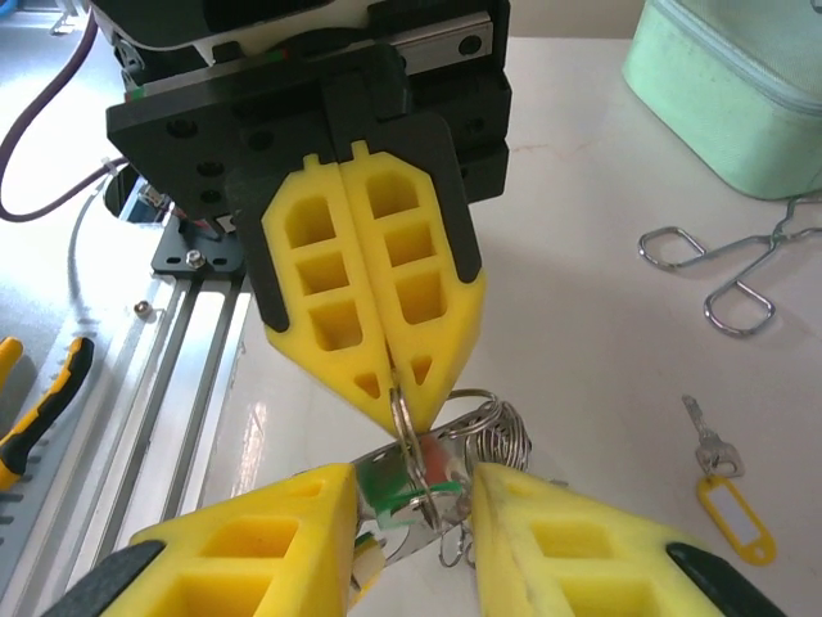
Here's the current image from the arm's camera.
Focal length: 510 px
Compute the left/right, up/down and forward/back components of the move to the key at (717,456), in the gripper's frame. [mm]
Move 180 millimeters right, 139 millimeters down and 158 millimeters forward.
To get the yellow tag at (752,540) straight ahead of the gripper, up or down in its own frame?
Shift down.
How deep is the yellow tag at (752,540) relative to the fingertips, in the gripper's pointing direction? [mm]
117 millimeters forward.
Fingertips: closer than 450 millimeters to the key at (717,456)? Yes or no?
Yes
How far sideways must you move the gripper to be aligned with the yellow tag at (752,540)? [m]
It comes to 0.183 meters right.
